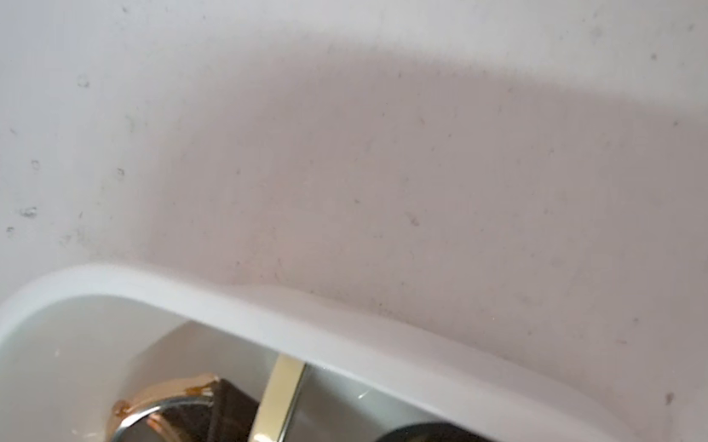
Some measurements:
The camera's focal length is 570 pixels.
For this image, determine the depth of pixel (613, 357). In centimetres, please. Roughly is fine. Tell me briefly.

Roughly 13 cm.

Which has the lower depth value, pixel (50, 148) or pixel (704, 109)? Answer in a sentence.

That would be pixel (704, 109).

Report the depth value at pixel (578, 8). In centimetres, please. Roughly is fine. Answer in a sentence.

I'd estimate 13 cm.

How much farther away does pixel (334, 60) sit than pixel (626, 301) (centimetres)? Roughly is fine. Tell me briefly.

3 cm farther.

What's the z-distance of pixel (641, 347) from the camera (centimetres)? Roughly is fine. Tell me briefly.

Depth: 12 cm.

